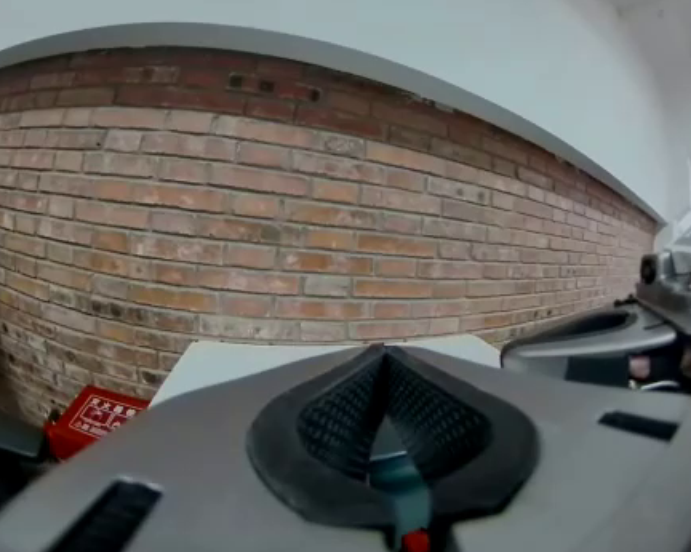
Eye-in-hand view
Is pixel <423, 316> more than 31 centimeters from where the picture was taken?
yes
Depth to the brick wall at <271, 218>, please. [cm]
53.9 centimeters
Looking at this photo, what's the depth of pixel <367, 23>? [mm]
333 millimeters
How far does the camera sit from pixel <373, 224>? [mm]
589 millimeters
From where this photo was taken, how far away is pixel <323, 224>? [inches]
22.3 inches
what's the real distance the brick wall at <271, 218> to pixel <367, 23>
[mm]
483 millimeters
